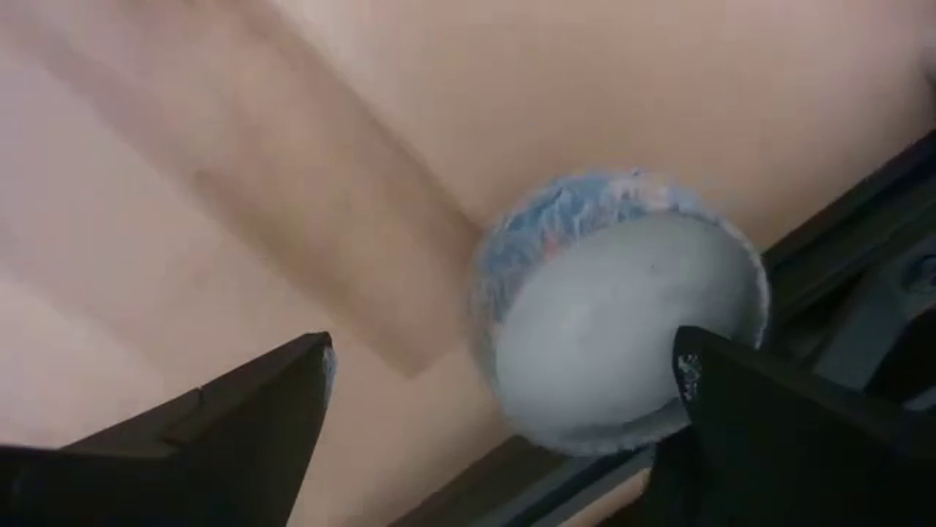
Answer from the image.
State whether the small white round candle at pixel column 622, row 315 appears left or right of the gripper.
Right
